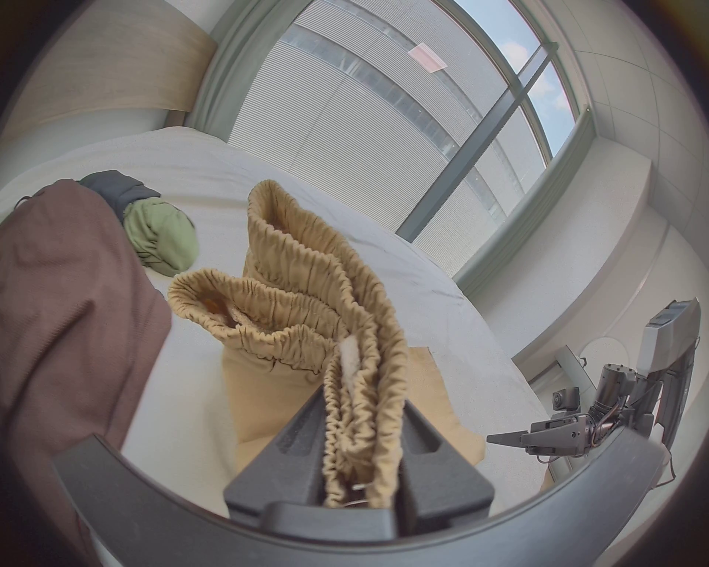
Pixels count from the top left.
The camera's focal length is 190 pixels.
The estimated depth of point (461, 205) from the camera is 52 in.
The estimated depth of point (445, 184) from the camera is 47 in.
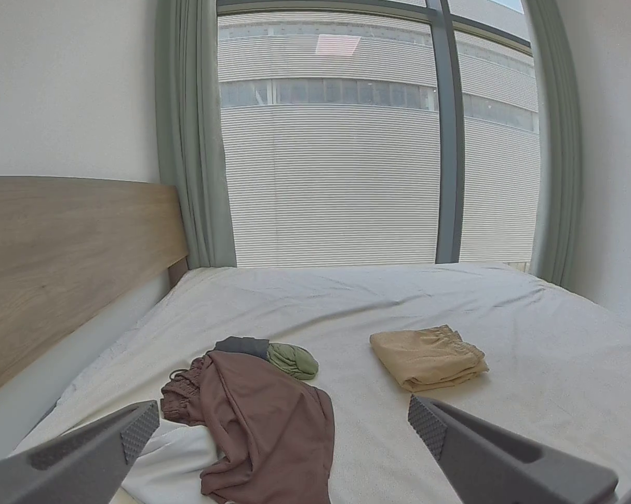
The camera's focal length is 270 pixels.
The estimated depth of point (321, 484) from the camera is 12 in.
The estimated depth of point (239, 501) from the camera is 10 in.
